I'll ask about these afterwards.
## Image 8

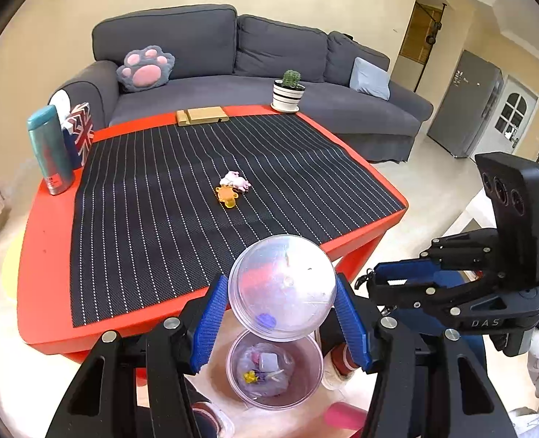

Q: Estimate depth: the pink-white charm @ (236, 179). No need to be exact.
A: around 346 millimeters
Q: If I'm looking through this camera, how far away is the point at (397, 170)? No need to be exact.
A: around 1550 millimeters
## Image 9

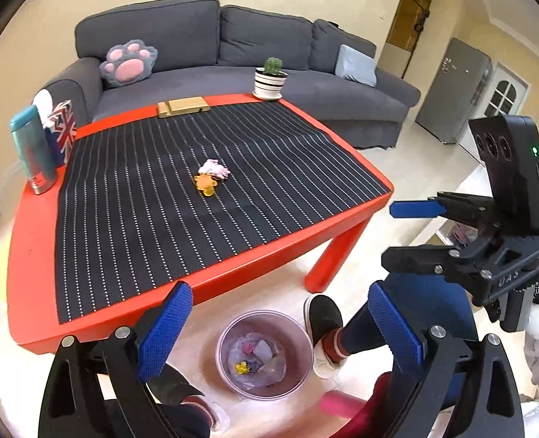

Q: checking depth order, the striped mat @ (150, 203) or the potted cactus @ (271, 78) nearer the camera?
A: the striped mat
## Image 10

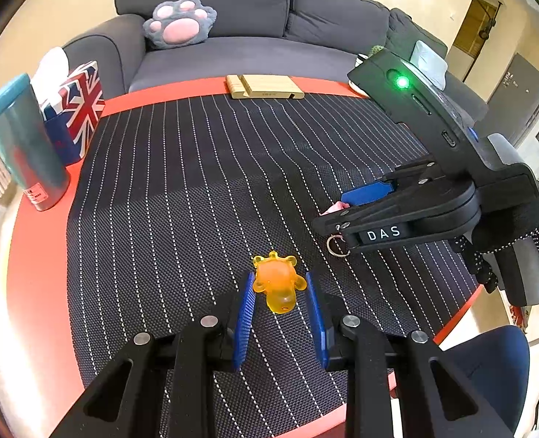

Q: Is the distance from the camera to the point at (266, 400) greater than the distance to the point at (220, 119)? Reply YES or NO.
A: NO
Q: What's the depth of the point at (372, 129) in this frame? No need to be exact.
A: around 347 millimeters
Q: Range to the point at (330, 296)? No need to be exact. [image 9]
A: around 736 millimeters
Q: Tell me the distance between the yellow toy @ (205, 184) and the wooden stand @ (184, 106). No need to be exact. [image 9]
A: around 304 millimeters
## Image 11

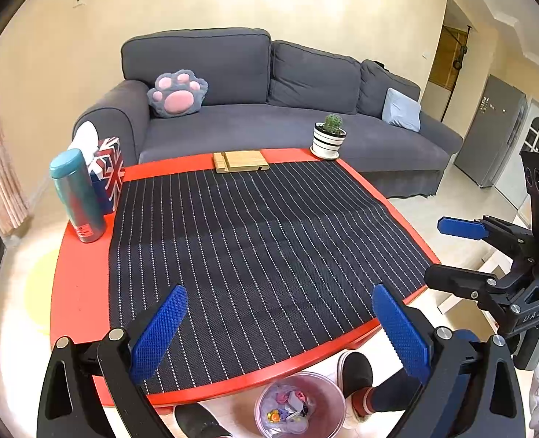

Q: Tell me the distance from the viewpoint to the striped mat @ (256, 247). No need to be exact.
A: around 358 millimeters
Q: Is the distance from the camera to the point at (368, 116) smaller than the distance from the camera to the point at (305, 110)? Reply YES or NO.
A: NO
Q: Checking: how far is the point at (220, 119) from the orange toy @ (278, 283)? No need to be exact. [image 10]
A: around 252 millimeters
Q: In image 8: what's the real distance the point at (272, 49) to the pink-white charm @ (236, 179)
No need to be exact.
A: around 1169 millimeters
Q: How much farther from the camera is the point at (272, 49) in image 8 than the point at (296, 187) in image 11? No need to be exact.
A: 549 millimeters
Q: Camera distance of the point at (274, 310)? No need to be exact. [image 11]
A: around 281 millimeters
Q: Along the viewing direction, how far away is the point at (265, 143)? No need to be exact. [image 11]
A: around 764 millimeters
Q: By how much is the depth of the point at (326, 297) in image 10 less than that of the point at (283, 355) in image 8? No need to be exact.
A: 456 millimeters
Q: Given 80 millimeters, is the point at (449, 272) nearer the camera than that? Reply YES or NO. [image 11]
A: NO
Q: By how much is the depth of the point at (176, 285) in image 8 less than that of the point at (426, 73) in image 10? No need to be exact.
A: 755 millimeters
